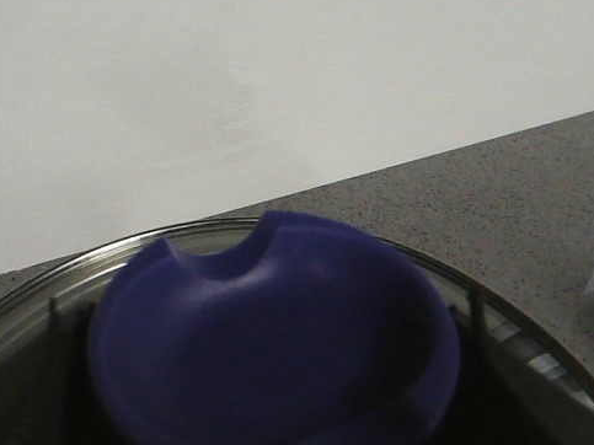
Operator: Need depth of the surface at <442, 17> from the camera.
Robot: about 44.6 cm
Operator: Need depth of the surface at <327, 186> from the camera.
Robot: about 43.9 cm
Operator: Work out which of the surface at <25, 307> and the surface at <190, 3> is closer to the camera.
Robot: the surface at <25, 307>
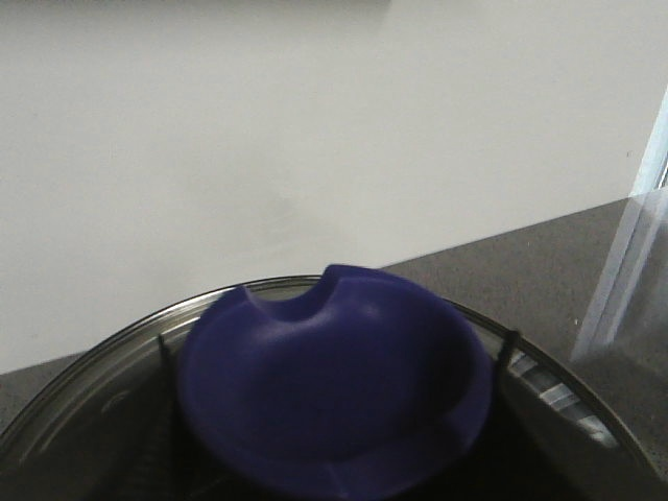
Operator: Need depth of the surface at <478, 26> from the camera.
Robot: about 45.3 cm
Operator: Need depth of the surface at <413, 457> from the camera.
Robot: about 8.0 cm
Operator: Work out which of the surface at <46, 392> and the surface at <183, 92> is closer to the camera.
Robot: the surface at <46, 392>
